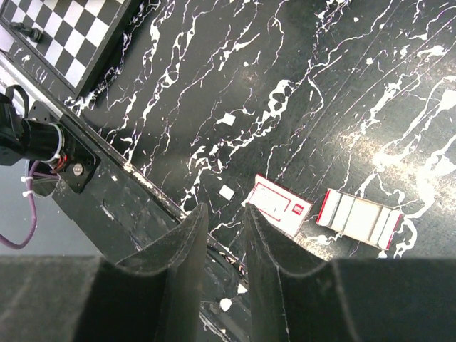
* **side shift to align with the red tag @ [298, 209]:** right by 0.074 m
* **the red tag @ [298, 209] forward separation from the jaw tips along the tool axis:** 0.078 m
